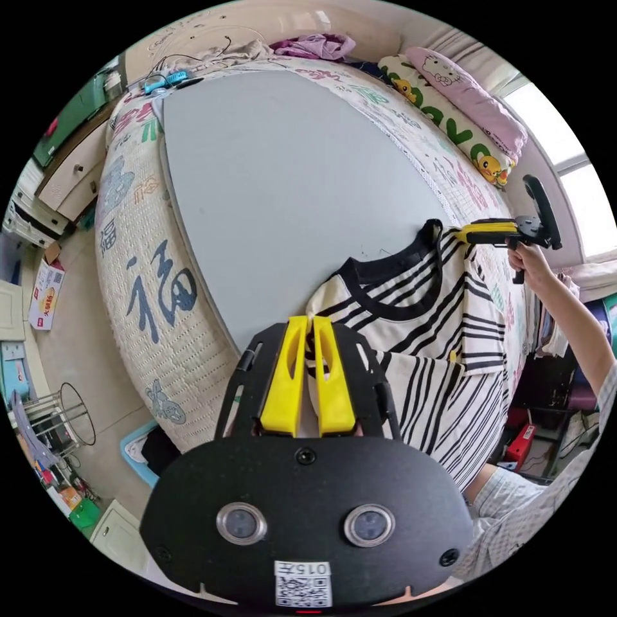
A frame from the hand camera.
**Question:** At what distance from the camera does pixel (469, 324) appear?
**Answer:** 23.6 cm

**Question:** Who is nearer to the camera, pixel (365, 168) or pixel (285, 167)?
**Answer:** pixel (285, 167)

**Question:** Say whether pixel (281, 331) sits closer to the lens than pixel (463, 293) does. Reply YES or NO.
**Answer:** YES

**Question:** From where the camera stands, is pixel (338, 426) or pixel (462, 257) closer?
**Answer:** pixel (338, 426)

**Question:** Please determine how far apart pixel (469, 324) and pixel (463, 293) are.
**Answer:** 5.4 cm

